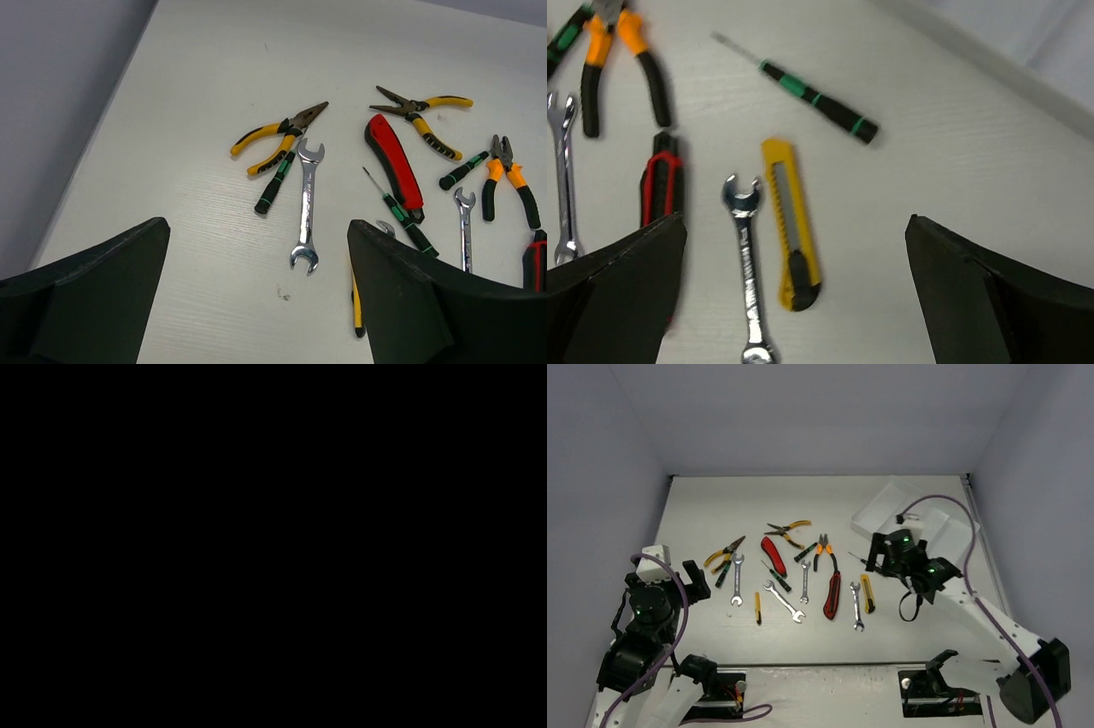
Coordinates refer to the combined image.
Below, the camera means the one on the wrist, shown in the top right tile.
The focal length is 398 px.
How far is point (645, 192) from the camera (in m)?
0.30
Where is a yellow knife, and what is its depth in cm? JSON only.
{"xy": [790, 221], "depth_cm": 29.0}
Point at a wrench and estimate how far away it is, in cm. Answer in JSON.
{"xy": [748, 272], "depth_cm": 30.0}
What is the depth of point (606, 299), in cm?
9.0
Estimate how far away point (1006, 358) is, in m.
0.08
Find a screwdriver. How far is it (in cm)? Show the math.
Location: (812, 100)
Edges: (714, 32), (874, 135)
Size in the image = √((874 − 714)² + (135 − 32)²) = 190 px
Actual size ≈ 14.5 cm
Depth = focal length × actual size / size in the image = 398 × 14.5 / 190 = 30.4 cm
